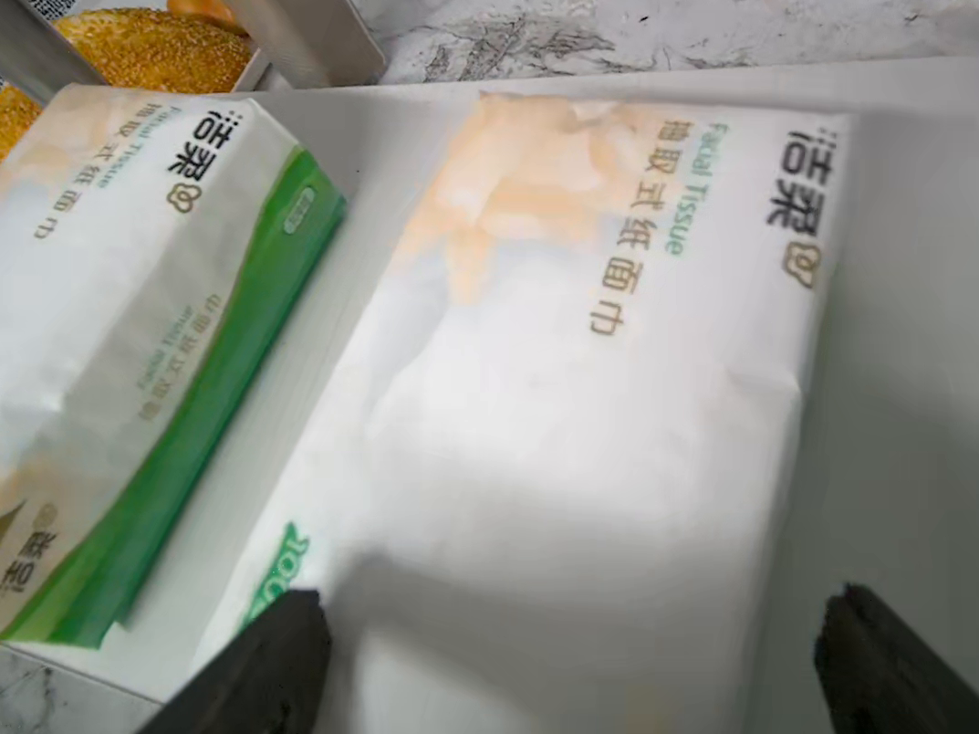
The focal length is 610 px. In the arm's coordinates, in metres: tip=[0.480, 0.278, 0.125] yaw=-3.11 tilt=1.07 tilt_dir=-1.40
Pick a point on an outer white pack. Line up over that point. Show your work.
Outer white pack: at (526, 500)
Going straight down, the gripper lands at: (577, 632)
Gap right in the picture ≈ -0.005 m
Gap up in the picture ≈ 0.016 m
Picture right, in the arm's axes = (cos(yaw), sin(yaw)) = (cos(-3.11), sin(-3.11)) = (-1.000, -0.032)
Picture up, in the arm's axes = (-sin(yaw), cos(yaw)) = (0.032, -1.000)
Move = gap right × picture right + gap up × picture up = -0.005 × (-1.000, -0.032) + 0.016 × (0.032, -1.000) = (0.006, -0.016) m
Target = tip + move = (0.480, 0.278) + (0.006, -0.016) = (0.486, 0.262) m
Distance to move = √(0.006² + (-0.016)²) = 0.017 m
Lined up before the move (within 0.02 m)? 0.017 < 0.02, so yes
